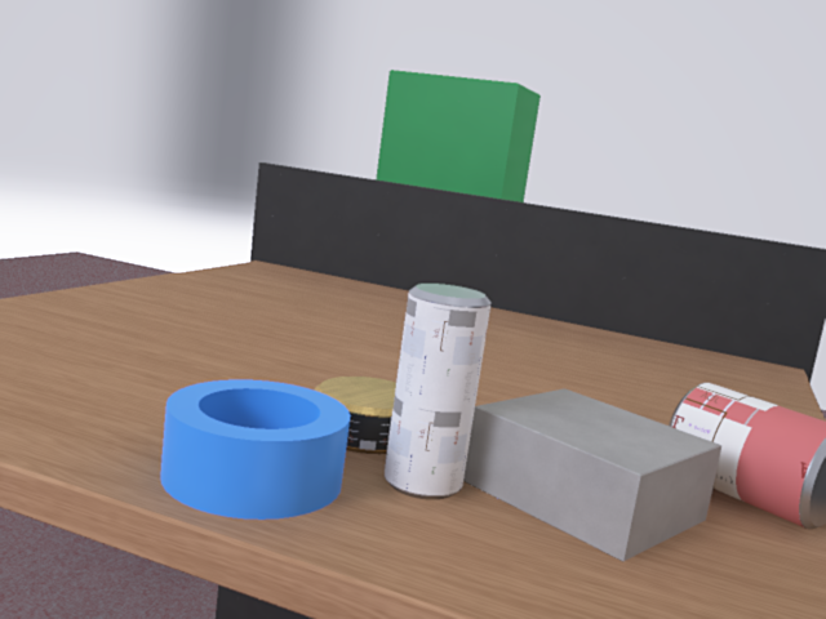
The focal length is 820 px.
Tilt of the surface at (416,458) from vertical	0 deg
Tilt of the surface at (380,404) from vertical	88 deg
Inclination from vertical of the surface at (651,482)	0 deg
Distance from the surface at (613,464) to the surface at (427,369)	5 inches
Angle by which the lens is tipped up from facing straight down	79 deg
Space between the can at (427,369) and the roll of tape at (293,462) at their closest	1 inch
